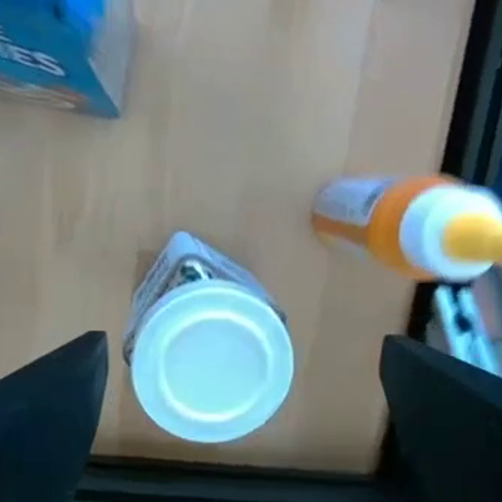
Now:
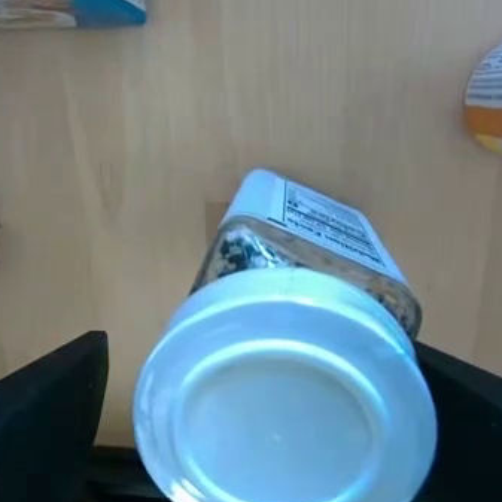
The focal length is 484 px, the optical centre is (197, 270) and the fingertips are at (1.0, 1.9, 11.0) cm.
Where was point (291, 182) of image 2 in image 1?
[204, 243]
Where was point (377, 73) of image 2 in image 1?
[263, 183]
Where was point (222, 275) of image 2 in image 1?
[182, 284]
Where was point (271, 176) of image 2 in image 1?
[192, 237]
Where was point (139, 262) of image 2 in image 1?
[77, 287]
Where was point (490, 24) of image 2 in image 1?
[328, 166]
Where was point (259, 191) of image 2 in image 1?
[192, 243]
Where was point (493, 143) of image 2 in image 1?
[325, 237]
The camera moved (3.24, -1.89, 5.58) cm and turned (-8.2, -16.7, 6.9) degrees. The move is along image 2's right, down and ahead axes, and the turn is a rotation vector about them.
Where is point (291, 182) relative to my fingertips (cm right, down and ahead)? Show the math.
Same point in image 1: (204, 243)
Lens distortion: small
With the camera's turn undone = (204, 243) rotated by (8.2, 16.7, -6.9) degrees = (343, 159)
Shift in x = 343 - 291 = 52 px
Pixels from centre = 343 - 197 = 146 px
Depth = (focal length × move right - pixels from centre × move ahead) / shift = (484 × 3.24 - 146 × 5.58) / 52 = (1568.16 - 814.68) / 52 = 753.48 / 52 = 14.5 cm
Right of the camera = (x - centre x) × depth / focal length = (291 - 197) × 14.5 / 484 = 2.8 cm
Down from the camera = (y - centre y) × depth / focal length = (182 - 270) × 14.5 / 484 = -2.6 cm
From the fingertips = (right, down, depth) - fingertips = (2.8, -2.6, 14.5) - (1.0, 1.9, 11.0) = (1.8, -4.5, 3.5) cm
Between the fingers? no
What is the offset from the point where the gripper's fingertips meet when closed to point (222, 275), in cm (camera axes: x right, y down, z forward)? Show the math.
Same point in image 1: (182, 284)
Lens distortion: small
With the camera's turn undone = (182, 284) rotated by (8.2, 16.7, -6.9) degrees = (324, 206)
Shift in x = 324 - 222 = 102 px
Pixels from centre = 324 - 197 = 127 px
Depth = (focal length × move right - pixels from centre × move ahead) / shift = (484 × 3.24 - 127 × 5.58) / 102 = (1568.16 - 708.66) / 102 = 859.5 / 102 = 8.4 cm
Right of the camera = (x - centre x) × depth / focal length = (222 - 197) × 8.4 / 484 = 0.4 cm
Down from the camera = (y - centre y) × depth / focal length = (275 - 270) × 8.4 / 484 = 0.1 cm
From the fingertips = (right, down, depth) - fingertips = (0.4, 0.1, 8.4) - (1.0, 1.9, 11.0) = (-0.6, -1.8, -2.6) cm
Between the fingers? no
